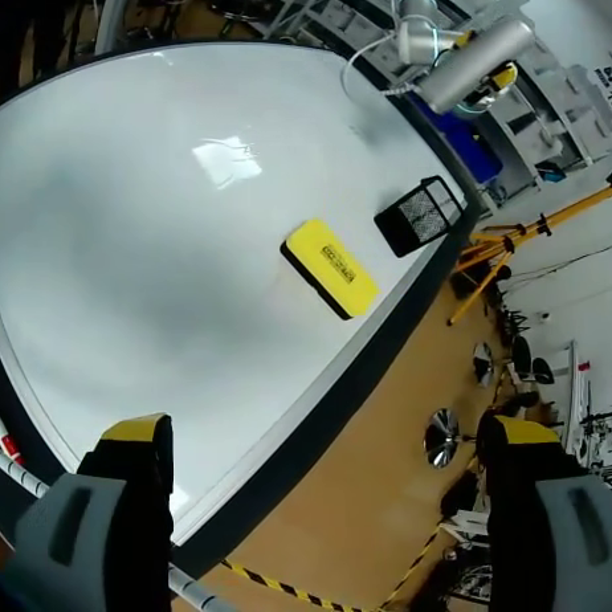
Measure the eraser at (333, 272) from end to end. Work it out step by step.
Real size ≈ 11.3 cm
Opposite edges: (296, 228), (368, 312)
Size in the image = √((368 − 296)² + (312 − 228)²) = 111 px
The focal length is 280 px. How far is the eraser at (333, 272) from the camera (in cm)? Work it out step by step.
Depth = focal length × real size / size in the image = 280 × 11.3 / 111 = 28.5 cm
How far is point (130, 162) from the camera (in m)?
0.210
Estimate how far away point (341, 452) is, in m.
1.082
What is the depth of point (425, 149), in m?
0.619
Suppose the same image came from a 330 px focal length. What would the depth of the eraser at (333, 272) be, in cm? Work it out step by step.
Depth = focal length × real size / size in the image = 330 × 11.3 / 111 = 33.6 cm
